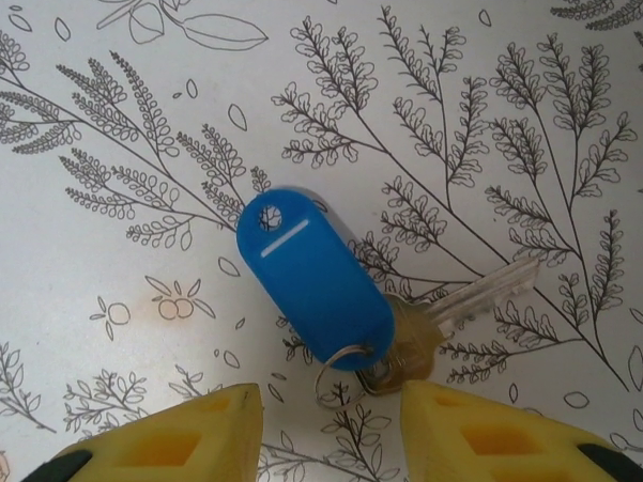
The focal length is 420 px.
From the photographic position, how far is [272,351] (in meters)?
0.106

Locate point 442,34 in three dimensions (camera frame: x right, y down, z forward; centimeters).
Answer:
(2.9, -5.0, 10.0)

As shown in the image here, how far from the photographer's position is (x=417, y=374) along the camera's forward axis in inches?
4.14

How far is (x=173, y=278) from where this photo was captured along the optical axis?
0.345 ft

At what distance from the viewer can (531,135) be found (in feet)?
0.333

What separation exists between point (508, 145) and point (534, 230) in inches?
0.86

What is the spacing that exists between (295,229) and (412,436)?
52 mm

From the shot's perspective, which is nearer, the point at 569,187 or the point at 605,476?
the point at 605,476

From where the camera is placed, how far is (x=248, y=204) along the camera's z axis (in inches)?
4.02

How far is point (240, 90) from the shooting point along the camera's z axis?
0.102m

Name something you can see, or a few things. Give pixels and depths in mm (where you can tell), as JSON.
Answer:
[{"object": "small split ring", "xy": [339, 376]}, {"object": "keys", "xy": [315, 275], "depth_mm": 100}, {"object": "metal key", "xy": [484, 296], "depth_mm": 103}]

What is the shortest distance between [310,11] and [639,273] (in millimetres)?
104

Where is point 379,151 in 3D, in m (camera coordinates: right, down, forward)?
(0.014, -0.022, 0.102)

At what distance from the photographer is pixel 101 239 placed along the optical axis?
0.105 metres

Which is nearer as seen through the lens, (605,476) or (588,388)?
(605,476)

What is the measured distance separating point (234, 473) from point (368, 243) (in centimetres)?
5.8

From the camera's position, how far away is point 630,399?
105mm
